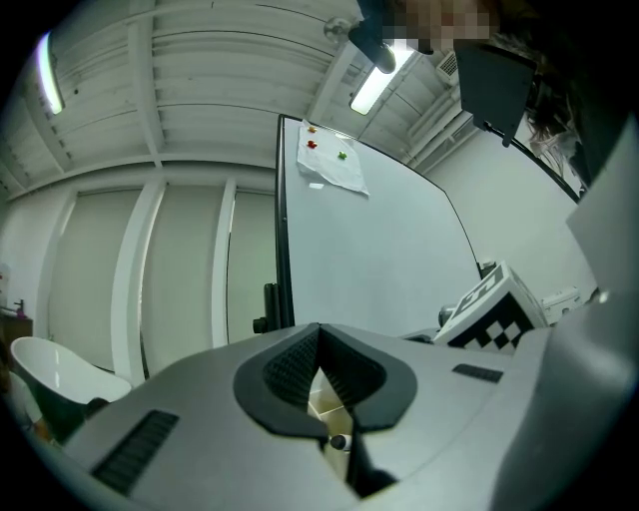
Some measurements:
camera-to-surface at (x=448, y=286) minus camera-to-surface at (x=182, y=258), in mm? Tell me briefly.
Roughly -757 millimetres.

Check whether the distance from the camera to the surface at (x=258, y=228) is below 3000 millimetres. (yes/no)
yes

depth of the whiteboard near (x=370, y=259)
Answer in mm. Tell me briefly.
Roughly 308 millimetres from the viewpoint.

